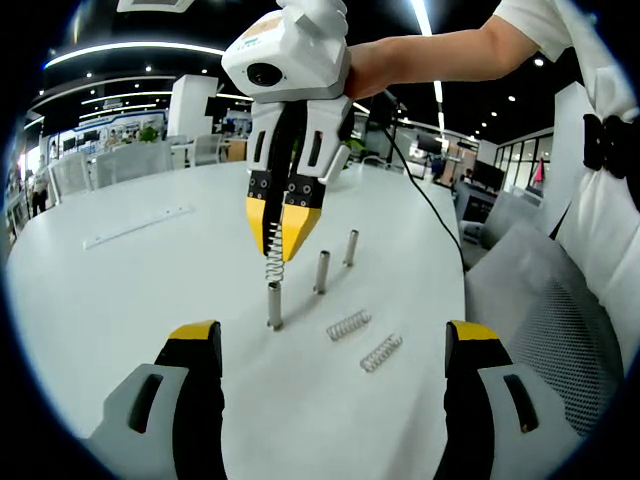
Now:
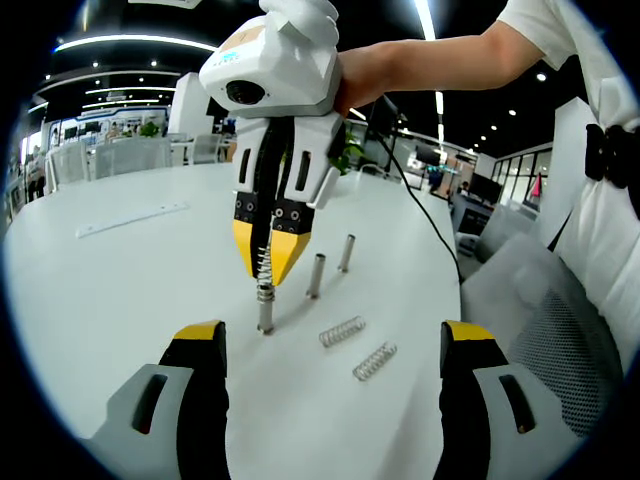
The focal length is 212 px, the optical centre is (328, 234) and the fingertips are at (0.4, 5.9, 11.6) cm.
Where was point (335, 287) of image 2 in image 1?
[341, 282]
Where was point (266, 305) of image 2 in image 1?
[275, 298]
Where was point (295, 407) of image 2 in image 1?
[305, 399]
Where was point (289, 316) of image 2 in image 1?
[297, 312]
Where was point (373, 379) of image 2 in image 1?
[380, 370]
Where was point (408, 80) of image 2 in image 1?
[410, 72]
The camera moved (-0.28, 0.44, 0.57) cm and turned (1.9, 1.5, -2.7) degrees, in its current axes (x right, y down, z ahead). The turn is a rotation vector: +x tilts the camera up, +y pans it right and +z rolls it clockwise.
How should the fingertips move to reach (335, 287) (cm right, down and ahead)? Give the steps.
Same point in image 1: (341, 282)
Lens distortion: small
With the camera's turn undone = (341, 282) rotated by (-1.9, -1.5, 2.7) degrees = (333, 290)
Parallax in y = 290 - 287 = 3 px, too small to triangulate
Depth by eye ≈ 27.8 cm
Right of the camera ≈ 0.9 cm
Down from the camera ≈ 7.1 cm
Offset = (right, down, depth) - fingertips = (0.9, 7.1, 27.8) - (0.4, 5.9, 11.6) = (0.5, 1.2, 16.2) cm
Between the fingers? no
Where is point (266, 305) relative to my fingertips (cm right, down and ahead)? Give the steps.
Same point in image 1: (275, 298)
Lens distortion: small
With the camera's turn undone = (275, 298) rotated by (-1.9, -1.5, 2.7) degrees = (265, 303)
Parallax in y = 303 - 305 = -2 px, too small to triangulate
Depth by eye ≈ 16.7 cm
Right of the camera ≈ -5.3 cm
Down from the camera ≈ 6.0 cm
Offset = (right, down, depth) - fingertips = (-5.3, 6.0, 16.7) - (0.4, 5.9, 11.6) = (-5.7, 0.1, 5.1) cm
Between the fingers? no
